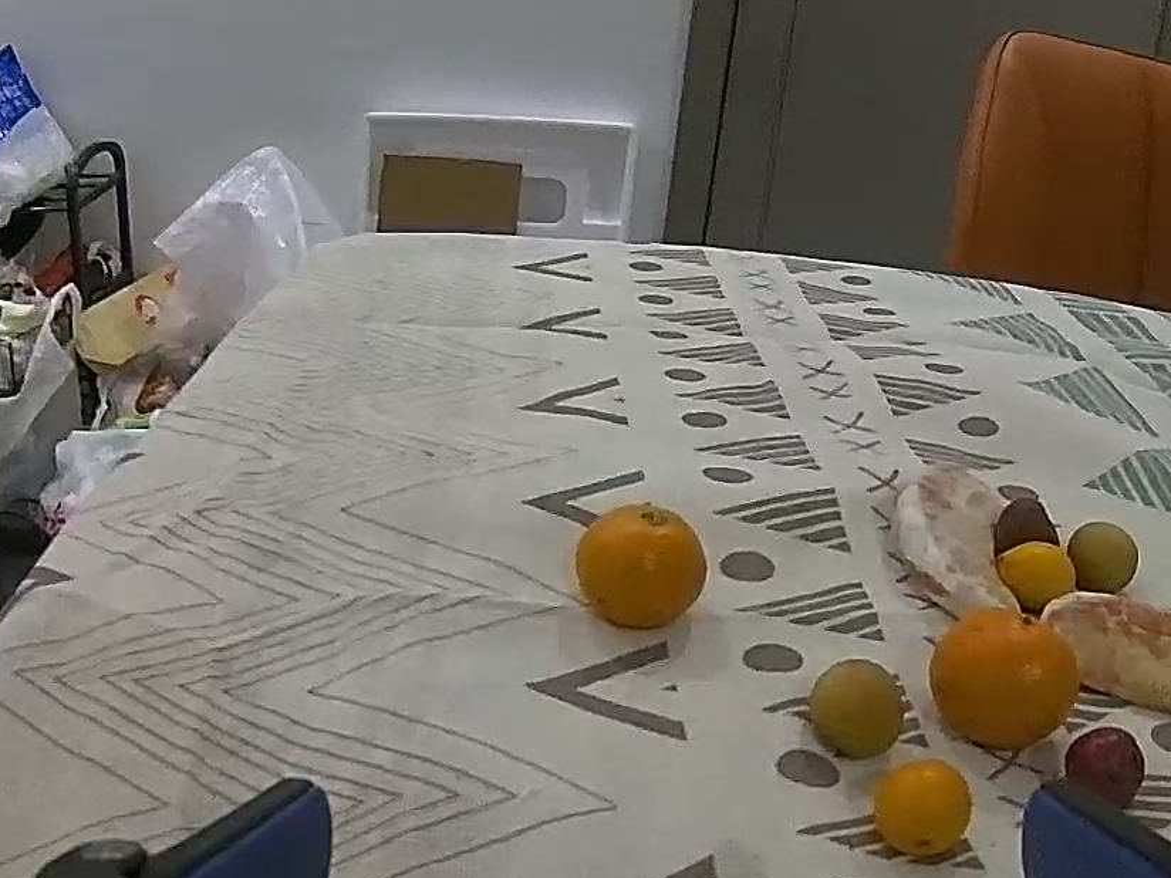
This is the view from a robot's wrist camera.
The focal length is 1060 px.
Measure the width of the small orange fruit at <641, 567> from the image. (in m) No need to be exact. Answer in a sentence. A gripper closing on the small orange fruit at <641, 567> needs an opening of about 0.04 metres.
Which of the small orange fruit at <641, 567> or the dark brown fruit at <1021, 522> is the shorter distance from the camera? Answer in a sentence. The small orange fruit at <641, 567> and the dark brown fruit at <1021, 522> differ in depth, and the closer of them is the small orange fruit.
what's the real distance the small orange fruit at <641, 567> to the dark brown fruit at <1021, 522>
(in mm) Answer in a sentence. A straight line from the small orange fruit at <641, 567> to the dark brown fruit at <1021, 522> would be 149 millimetres long.
